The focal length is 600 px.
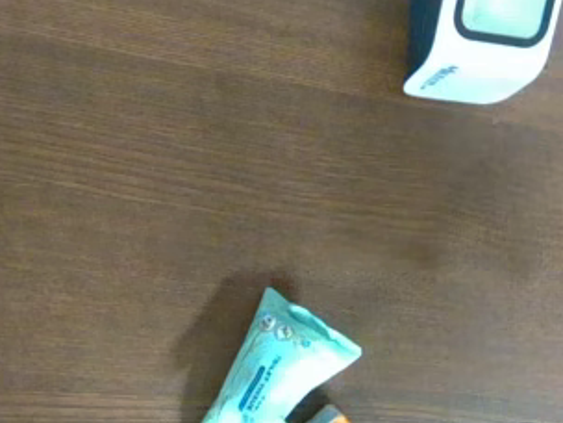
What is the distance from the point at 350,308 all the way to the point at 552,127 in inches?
9.25

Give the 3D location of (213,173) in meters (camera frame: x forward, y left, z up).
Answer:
(0.444, 0.051, 0.028)

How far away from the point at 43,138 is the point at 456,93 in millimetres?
315

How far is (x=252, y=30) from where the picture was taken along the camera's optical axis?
0.465 metres

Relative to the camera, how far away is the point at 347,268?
1.529ft

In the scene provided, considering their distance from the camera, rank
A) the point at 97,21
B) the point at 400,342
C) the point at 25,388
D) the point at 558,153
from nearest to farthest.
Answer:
the point at 25,388, the point at 97,21, the point at 400,342, the point at 558,153

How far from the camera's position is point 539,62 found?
0.456 m

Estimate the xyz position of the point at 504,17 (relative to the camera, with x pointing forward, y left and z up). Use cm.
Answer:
(44.3, -15.2, 13.3)

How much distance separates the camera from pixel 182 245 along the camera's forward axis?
1.415 ft

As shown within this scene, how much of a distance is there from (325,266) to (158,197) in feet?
0.445

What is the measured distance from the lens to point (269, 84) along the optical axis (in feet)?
1.523

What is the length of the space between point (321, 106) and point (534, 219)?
0.662 feet

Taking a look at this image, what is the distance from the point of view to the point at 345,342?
1.343 feet

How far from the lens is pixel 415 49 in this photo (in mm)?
480

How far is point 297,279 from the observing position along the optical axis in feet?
1.488

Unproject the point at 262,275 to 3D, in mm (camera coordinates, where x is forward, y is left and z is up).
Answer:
(446, 15, -48)

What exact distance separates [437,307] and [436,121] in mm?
147

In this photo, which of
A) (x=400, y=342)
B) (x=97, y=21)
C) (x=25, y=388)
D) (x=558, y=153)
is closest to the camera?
(x=25, y=388)

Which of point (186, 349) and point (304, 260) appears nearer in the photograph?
point (186, 349)

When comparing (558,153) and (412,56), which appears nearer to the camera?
(412,56)

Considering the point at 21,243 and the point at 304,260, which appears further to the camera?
the point at 304,260

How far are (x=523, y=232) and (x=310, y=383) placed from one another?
22.9cm

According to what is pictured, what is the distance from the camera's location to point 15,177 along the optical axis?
1.321ft
